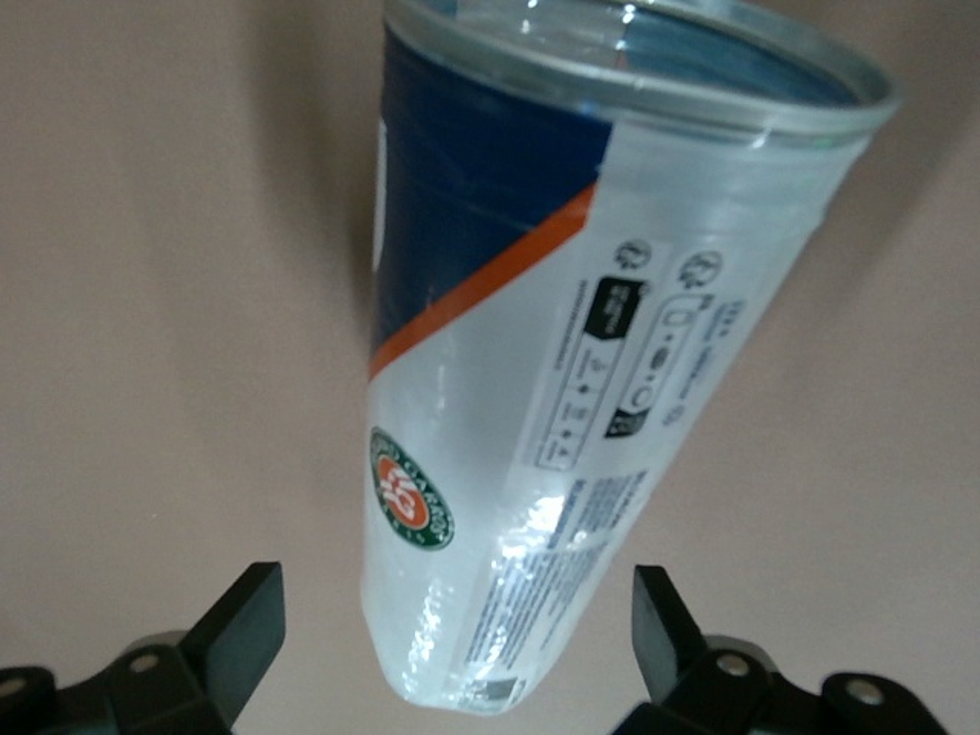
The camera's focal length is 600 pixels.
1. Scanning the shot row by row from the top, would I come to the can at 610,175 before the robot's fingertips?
yes
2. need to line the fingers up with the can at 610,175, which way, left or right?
right
